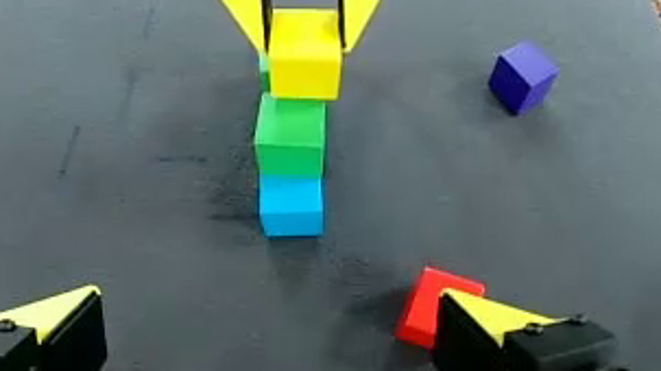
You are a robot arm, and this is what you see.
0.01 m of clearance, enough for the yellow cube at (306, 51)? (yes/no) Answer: No.
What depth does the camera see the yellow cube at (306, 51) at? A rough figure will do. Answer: 0.19 m.
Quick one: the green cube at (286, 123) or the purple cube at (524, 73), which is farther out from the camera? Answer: The purple cube.
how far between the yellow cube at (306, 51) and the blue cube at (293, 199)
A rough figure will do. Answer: 0.07 m.
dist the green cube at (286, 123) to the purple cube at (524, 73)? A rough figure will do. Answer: 0.16 m.
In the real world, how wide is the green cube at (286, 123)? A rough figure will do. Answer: 0.03 m.
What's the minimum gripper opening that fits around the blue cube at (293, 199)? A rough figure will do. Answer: 0.03 m.
